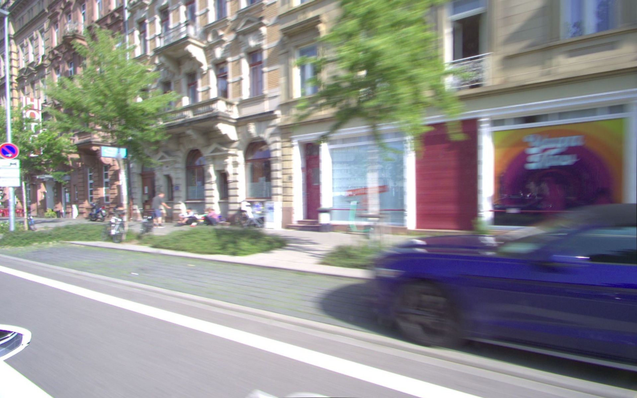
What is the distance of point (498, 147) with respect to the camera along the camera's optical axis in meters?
9.89

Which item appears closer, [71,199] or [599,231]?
[599,231]

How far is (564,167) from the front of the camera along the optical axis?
9063mm

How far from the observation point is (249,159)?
15532 millimetres

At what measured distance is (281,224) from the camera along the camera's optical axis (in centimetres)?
1403

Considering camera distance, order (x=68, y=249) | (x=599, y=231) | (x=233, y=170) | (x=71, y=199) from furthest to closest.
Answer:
1. (x=71, y=199)
2. (x=233, y=170)
3. (x=68, y=249)
4. (x=599, y=231)

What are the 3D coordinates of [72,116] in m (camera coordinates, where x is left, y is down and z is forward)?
(8.81, -3.04, 11.63)

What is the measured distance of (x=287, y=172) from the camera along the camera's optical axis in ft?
45.7

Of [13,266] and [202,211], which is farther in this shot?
[202,211]

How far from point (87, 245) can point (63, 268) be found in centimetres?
403

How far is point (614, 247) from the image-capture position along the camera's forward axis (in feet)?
11.9

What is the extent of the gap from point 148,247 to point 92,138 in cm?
1550

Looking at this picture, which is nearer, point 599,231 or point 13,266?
point 599,231

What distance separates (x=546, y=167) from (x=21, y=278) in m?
13.2

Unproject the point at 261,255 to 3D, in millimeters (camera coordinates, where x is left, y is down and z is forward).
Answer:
(1418, 1208, 8117)

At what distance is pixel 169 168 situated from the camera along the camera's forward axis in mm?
18114

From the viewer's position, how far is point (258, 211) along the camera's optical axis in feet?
46.8

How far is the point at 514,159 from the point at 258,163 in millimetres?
10820

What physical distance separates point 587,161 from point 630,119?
4.17ft

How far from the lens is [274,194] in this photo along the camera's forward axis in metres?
14.3

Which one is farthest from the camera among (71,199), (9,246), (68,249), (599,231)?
(71,199)

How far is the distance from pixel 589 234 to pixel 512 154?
782cm

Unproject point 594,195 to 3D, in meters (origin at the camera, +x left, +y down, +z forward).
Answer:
(-7.37, -0.24, 8.72)
